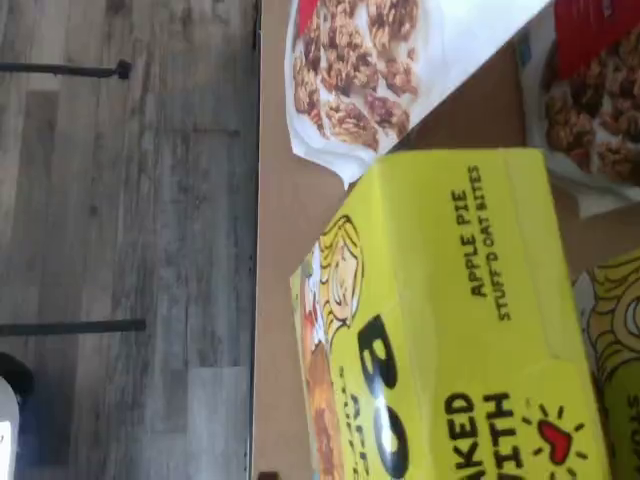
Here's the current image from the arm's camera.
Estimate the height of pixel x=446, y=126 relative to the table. 0.0 in
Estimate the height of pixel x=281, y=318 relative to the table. 0.0 in
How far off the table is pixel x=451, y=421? 6.0 in
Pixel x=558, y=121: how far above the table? 1.5 in
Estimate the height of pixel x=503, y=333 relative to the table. 6.0 in
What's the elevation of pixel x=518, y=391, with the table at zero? 6.0 in
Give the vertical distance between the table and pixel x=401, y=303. 5.9 in
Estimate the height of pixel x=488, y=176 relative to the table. 6.1 in
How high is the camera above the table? 11.5 in
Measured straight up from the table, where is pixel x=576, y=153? 1.6 in
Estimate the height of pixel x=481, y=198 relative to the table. 6.1 in
